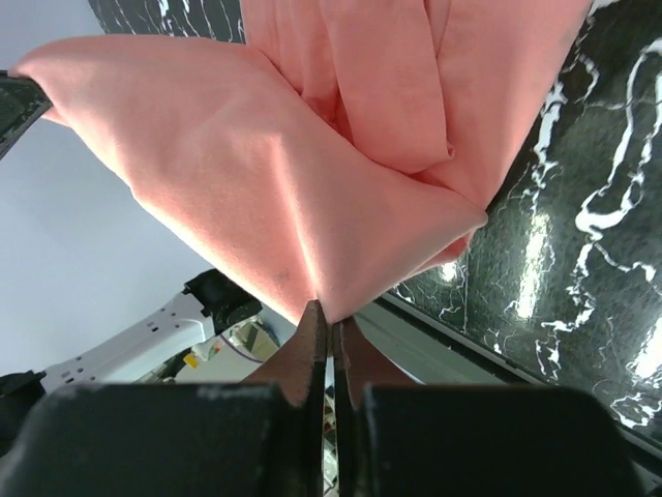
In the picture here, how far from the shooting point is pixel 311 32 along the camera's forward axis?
252 mm

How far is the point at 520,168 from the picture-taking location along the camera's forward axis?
0.231 meters

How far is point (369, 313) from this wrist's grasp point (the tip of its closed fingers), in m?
0.383

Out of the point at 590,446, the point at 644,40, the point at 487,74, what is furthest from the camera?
the point at 487,74

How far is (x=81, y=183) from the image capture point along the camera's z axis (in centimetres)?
67.9

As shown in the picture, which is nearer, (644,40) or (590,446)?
(590,446)

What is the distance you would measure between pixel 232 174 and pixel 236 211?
1.8 centimetres

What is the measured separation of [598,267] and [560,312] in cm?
5.6

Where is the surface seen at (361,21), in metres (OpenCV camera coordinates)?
(0.014, -0.126, 0.219)

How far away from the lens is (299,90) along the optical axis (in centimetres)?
27.2

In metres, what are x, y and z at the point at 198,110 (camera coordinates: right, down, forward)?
(-0.068, -0.071, 0.201)

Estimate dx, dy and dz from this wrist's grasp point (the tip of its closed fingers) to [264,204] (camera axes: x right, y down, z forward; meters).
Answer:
(-0.030, -0.041, 0.035)

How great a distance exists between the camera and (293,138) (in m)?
0.185

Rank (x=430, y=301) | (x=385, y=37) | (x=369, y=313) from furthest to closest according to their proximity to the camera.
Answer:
(x=369, y=313)
(x=430, y=301)
(x=385, y=37)

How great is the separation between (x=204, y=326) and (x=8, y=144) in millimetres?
376

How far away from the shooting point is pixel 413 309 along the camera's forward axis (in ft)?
1.434

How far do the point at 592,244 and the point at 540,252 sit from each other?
34 mm

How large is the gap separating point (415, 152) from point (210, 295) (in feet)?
1.381

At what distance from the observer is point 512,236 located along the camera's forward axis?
0.269 metres

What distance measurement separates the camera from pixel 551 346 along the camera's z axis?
1.019 ft

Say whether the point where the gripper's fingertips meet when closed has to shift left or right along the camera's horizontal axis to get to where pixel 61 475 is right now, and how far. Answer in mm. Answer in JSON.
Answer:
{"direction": "left", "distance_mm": 24}

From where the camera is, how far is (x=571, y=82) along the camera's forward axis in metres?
0.183

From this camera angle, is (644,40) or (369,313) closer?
(644,40)

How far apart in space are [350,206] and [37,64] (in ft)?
0.589

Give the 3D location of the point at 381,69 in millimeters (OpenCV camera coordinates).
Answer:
(26, -102, 225)

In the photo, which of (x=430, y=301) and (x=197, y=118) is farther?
(x=430, y=301)

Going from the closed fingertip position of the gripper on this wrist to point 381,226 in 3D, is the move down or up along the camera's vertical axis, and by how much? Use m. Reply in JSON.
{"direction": "up", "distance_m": 0.031}
